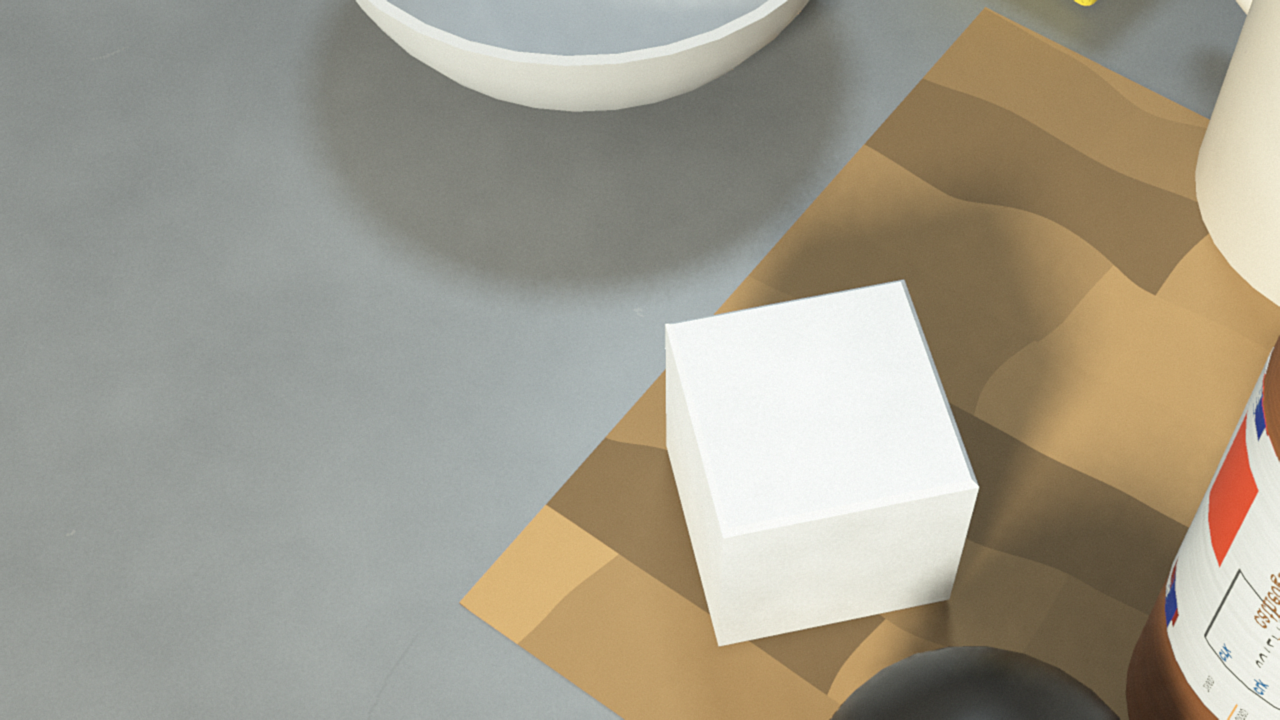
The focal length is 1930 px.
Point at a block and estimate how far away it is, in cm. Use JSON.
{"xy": [815, 461], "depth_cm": 38.2}
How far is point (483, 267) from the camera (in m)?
0.475
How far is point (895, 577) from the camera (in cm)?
40.6
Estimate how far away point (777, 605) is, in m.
0.405
